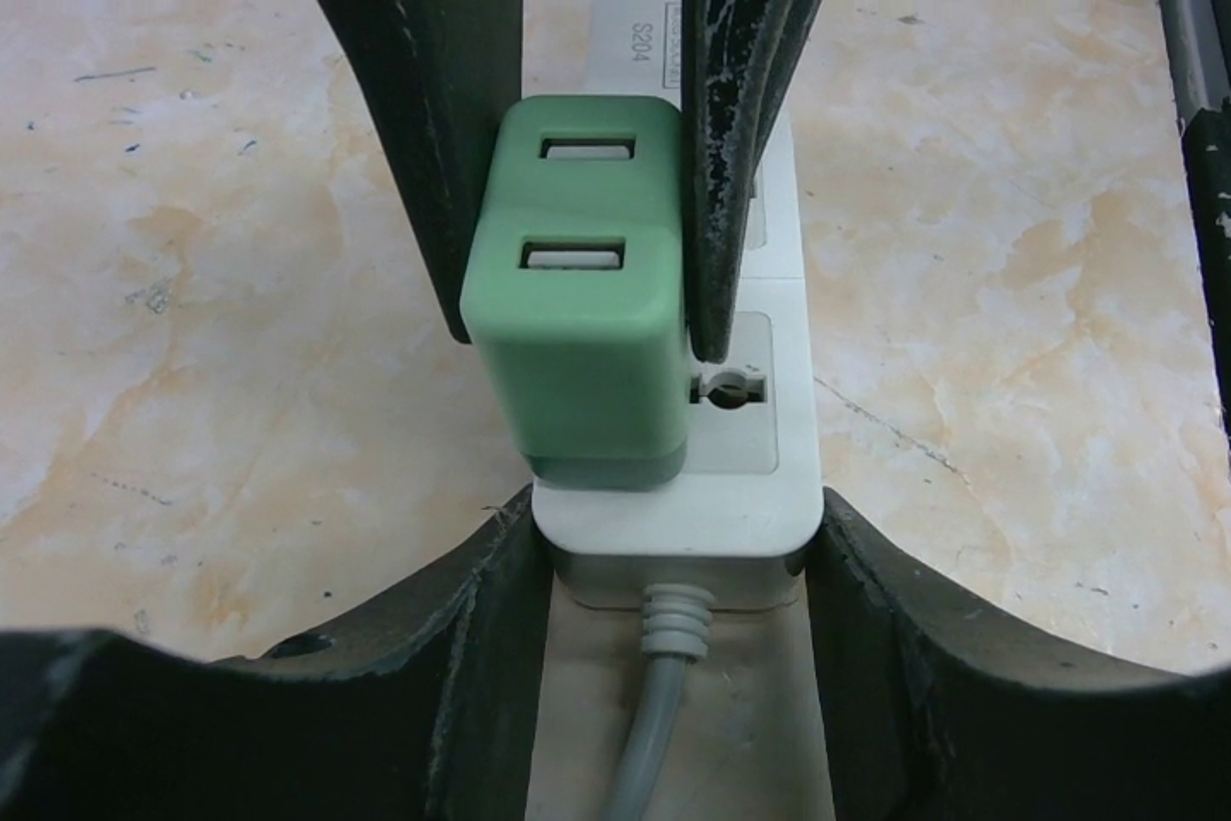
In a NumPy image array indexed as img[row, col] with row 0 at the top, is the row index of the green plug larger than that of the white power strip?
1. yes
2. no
2
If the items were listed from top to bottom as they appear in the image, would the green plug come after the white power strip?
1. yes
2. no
2
